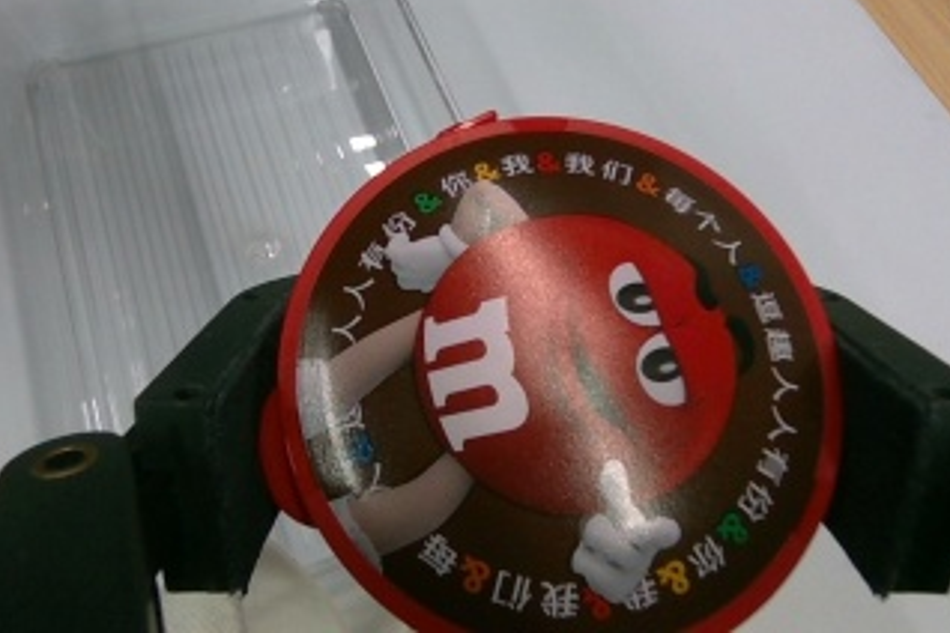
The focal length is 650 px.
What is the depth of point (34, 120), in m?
0.283
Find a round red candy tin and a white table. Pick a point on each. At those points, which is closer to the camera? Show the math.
Round red candy tin: pixel (554, 377), depth: about 7.9 cm
White table: pixel (622, 40), depth: about 33.7 cm
Compare the depths: 7.9 < 33.7
Closer to the camera: round red candy tin
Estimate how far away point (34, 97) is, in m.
0.288
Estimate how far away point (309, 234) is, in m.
0.274
